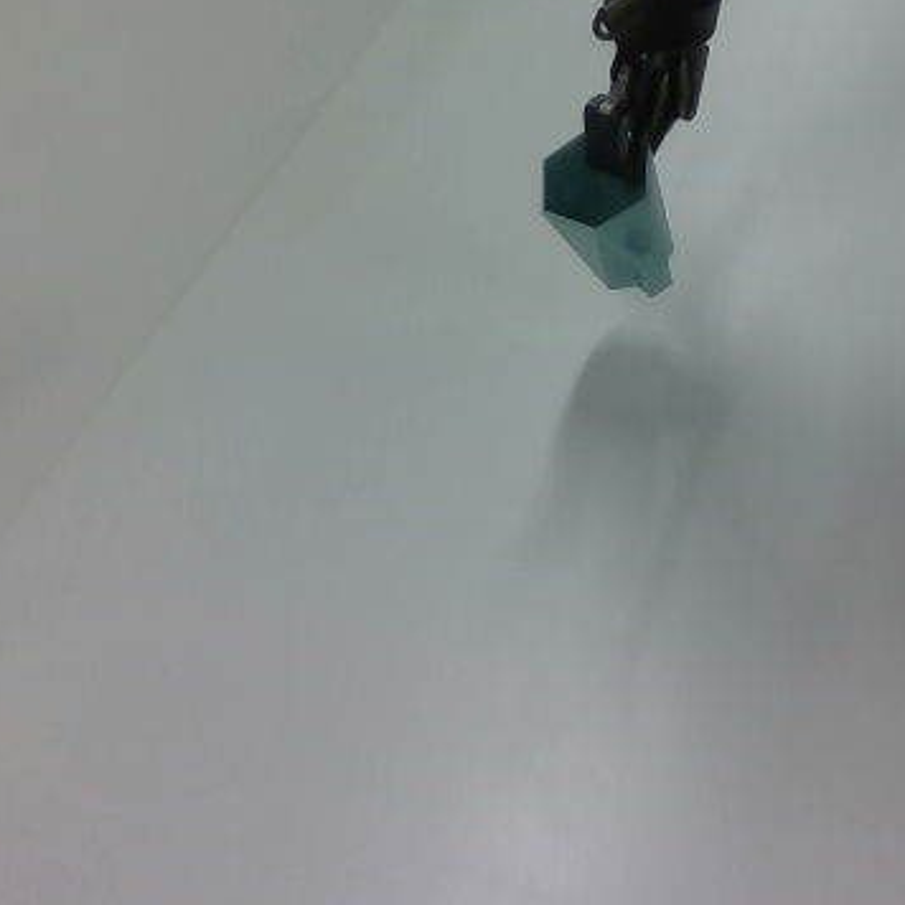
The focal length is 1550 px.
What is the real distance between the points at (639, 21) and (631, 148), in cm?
9.4
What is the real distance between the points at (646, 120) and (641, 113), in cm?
0.6
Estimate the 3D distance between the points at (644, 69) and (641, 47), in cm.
1.9
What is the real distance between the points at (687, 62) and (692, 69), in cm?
3.5
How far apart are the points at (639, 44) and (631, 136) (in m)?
0.066
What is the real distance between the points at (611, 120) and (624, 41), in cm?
5.0
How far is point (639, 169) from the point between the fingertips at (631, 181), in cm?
2.0
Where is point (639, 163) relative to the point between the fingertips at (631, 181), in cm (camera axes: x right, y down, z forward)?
0.2, -1.1, -2.1
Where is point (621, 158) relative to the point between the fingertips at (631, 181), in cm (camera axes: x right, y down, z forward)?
-1.0, -1.4, -2.2
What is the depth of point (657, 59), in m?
1.003
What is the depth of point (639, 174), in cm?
106.9
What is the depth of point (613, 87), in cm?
99.4
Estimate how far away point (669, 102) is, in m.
1.038
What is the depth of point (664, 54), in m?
1.010
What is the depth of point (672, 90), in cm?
103.3
